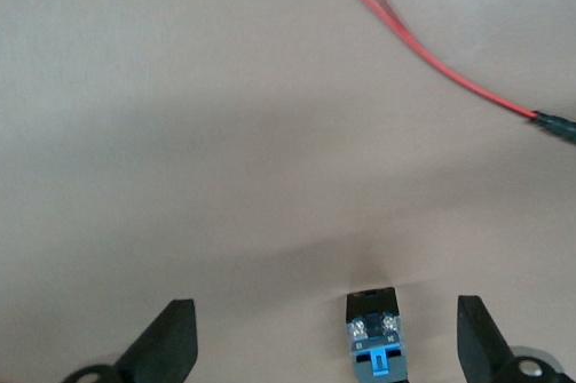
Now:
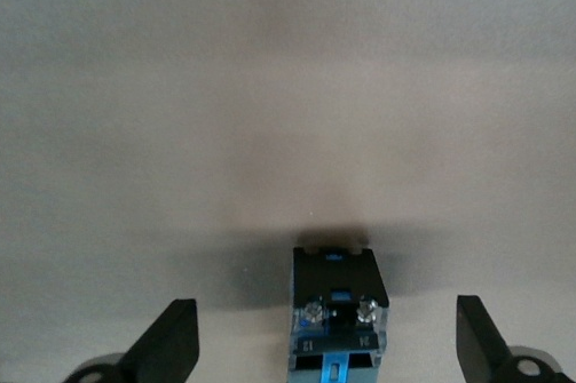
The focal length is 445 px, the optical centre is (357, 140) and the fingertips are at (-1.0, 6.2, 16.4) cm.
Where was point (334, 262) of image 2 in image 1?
[371, 297]
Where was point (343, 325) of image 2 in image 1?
[374, 329]
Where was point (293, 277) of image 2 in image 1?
[346, 309]
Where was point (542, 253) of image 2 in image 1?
[513, 269]
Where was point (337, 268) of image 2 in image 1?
[372, 300]
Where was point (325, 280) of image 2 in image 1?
[364, 307]
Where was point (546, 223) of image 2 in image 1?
[507, 248]
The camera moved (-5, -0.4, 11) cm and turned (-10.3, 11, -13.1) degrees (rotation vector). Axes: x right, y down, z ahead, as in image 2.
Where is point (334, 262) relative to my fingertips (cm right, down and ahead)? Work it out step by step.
Match in image 1: (371, 297)
Lens distortion: small
Corrected for the turn = (371, 297) rotated by (10.3, -11, 13.1) degrees = (260, 204)
Parallax in x = 260 - 334 = -74 px
Pixels from centre = 260 - 357 = -97 px
Depth = (focal length * move right - pixels from centre * move ahead) / parallax = (445 * (-5) - (-97) * 11) / (-74) = (-2225 - (-1067)) / (-74) = -1158 / (-74) = 15.6 cm
Right of the camera = (x - centre x) * depth / focal length = (334 - 357) * 15.6 / 445 = -0.8 cm
Down from the camera = (y - centre y) * depth / focal length = (262 - 140) * 15.6 / 445 = 4.3 cm
From the fingertips = (right, down, depth) - fingertips = (-0.8, 4.3, 15.6) - (-1.0, 6.2, 16.4) = (0.2, -1.9, -0.8) cm
Would closing now pinch that exact spot? no
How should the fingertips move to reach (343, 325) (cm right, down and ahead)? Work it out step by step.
Match in image 1: (374, 329)
Lens distortion: small
Corrected for the turn = (374, 329) rotated by (10.3, -11, 13.1) degrees = (257, 233)
Parallax in y = 233 - 325 = -92 px
Pixels from centre = 233 - 140 = 93 px
Depth = (focal length * move down - pixels from centre * move ahead) / parallax = (445 * (-0.4) - 93 * 11) / (-92) = (-178 - 1023) / (-92) = -1201 / (-92) = 13.1 cm
Right of the camera = (x - centre x) * depth / focal length = (343 - 357) * 13.1 / 445 = -0.4 cm
Down from the camera = (y - centre y) * depth / focal length = (325 - 140) * 13.1 / 445 = 5.4 cm
From the fingertips = (right, down, depth) - fingertips = (-0.4, 5.4, 13.1) - (-1.0, 6.2, 16.4) = (0.6, -0.8, -3.3) cm
Would closing now pinch that exact spot? maybe
